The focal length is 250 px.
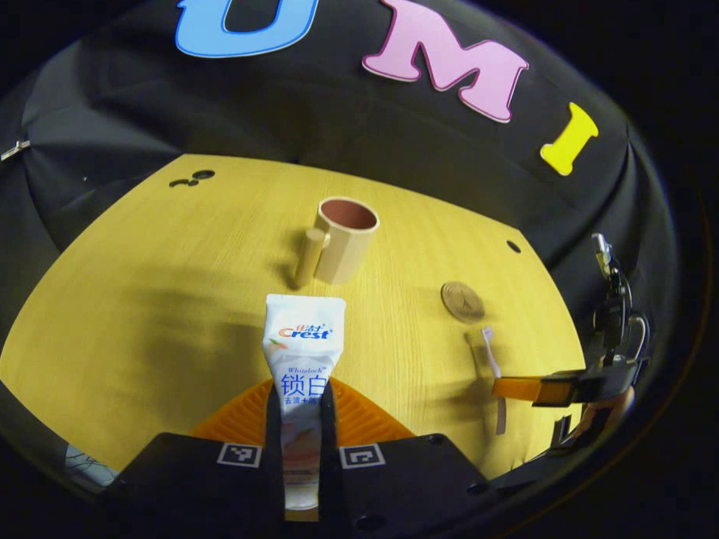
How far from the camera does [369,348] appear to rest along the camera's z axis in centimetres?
27.7

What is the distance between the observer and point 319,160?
0.541 m

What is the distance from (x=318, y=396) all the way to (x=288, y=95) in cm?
55.2

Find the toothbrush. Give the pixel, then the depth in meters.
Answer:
(493, 363), 0.309 meters

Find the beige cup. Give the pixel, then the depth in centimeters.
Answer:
(345, 238), 27.8 centimeters

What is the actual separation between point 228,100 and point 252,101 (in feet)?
0.181

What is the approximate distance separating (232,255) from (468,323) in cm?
37.2

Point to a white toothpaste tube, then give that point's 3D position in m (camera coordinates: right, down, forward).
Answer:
(302,352), at (-0.029, 0.051, 0.123)

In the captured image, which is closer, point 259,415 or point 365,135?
point 259,415

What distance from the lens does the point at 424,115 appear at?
42.0cm

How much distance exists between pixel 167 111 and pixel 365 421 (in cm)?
69.6

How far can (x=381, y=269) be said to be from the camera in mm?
387

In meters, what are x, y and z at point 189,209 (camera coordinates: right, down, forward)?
(-0.294, -0.126, 0.351)

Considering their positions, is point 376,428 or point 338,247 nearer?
point 376,428

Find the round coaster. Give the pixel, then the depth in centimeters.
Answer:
(462,300), 38.9 centimeters

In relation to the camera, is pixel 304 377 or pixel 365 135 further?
pixel 365 135

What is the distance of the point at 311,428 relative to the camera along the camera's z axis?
98 millimetres

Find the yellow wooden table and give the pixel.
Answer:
(159, 299)

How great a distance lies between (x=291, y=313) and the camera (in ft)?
0.444

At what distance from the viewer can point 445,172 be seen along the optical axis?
1.837 feet

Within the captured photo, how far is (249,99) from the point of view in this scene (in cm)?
36.5

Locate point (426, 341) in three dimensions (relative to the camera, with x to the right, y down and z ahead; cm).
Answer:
(9.2, 10.6, 30.9)
